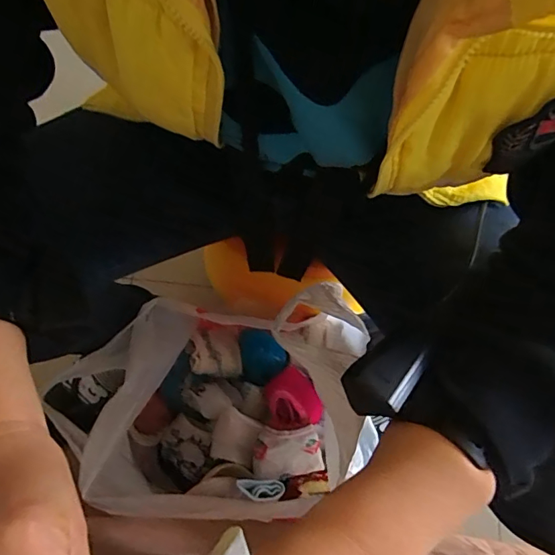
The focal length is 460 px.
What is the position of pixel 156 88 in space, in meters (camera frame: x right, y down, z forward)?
(-0.059, -0.093, 0.225)

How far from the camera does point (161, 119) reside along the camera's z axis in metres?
0.258

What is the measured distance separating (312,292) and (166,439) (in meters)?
0.318

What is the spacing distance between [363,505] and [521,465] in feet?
0.316

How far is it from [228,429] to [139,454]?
145 millimetres

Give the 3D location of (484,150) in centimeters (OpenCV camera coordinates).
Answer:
(10.0, -6.2, 22.2)

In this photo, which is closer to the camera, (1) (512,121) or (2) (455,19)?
(2) (455,19)

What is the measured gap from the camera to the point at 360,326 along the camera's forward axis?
1.671 feet

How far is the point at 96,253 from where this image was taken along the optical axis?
41.7 cm

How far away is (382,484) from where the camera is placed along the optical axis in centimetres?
23.8

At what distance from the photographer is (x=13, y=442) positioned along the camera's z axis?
24.4cm

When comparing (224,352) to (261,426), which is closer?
(261,426)

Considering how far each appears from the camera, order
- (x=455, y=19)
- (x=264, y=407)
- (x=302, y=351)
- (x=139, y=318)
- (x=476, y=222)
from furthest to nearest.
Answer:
(x=264, y=407), (x=139, y=318), (x=302, y=351), (x=476, y=222), (x=455, y=19)

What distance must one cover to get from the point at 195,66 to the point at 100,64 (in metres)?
0.071

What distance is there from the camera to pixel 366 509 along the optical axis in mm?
229

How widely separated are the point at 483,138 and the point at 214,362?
1.711 ft

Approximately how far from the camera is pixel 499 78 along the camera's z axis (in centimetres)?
17.9

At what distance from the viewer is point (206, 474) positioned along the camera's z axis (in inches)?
23.56

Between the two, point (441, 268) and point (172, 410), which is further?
point (172, 410)

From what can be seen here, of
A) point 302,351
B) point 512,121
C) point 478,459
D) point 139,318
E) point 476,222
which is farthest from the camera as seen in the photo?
point 139,318

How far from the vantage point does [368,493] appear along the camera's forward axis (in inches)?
9.30

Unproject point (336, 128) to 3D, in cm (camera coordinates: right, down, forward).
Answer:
(3.1, -7.8, 24.1)

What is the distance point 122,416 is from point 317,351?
0.208 meters
